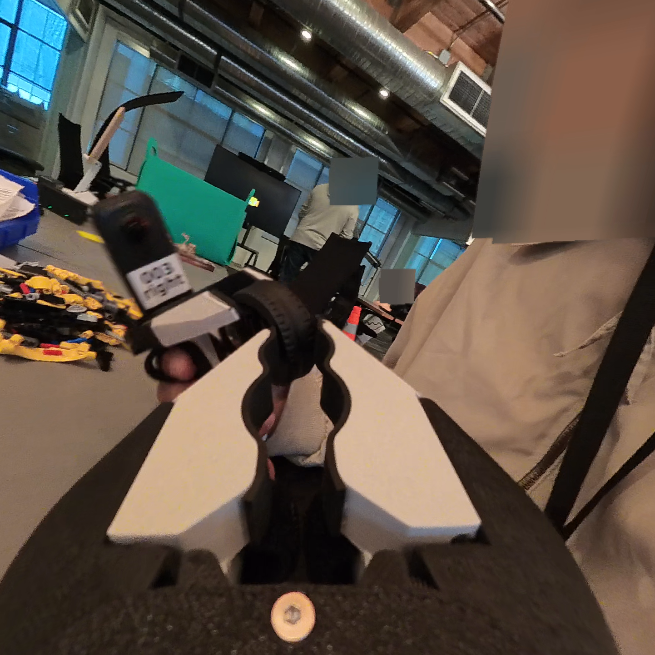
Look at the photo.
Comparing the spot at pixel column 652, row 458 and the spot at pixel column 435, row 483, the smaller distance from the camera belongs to the spot at pixel column 435, row 483.
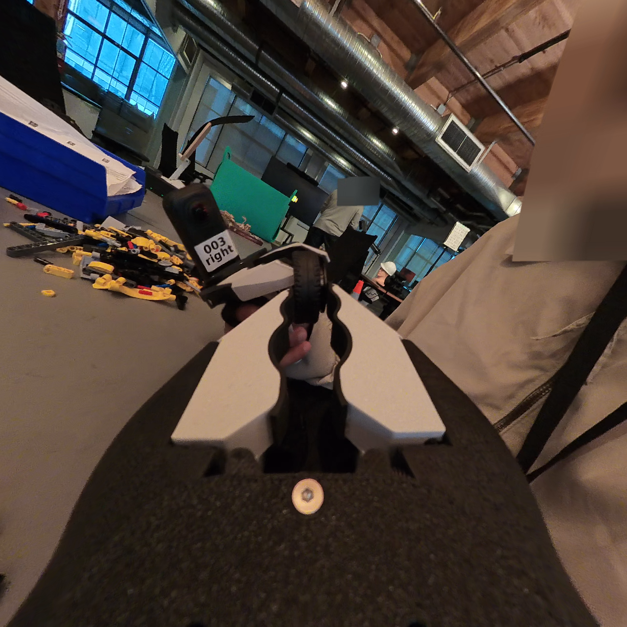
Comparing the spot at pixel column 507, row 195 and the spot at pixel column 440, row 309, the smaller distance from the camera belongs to the spot at pixel column 440, row 309.
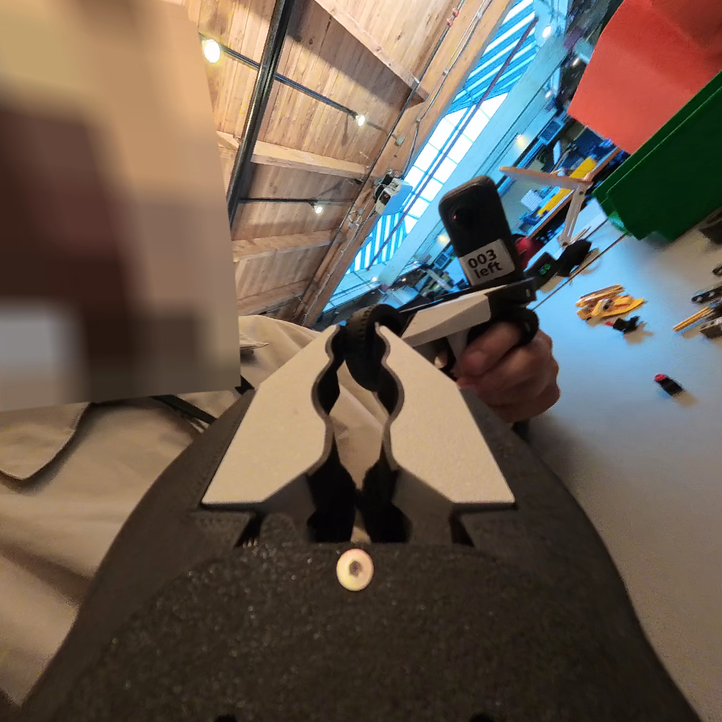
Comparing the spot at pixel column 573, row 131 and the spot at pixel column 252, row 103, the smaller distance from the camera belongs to the spot at pixel column 252, row 103.
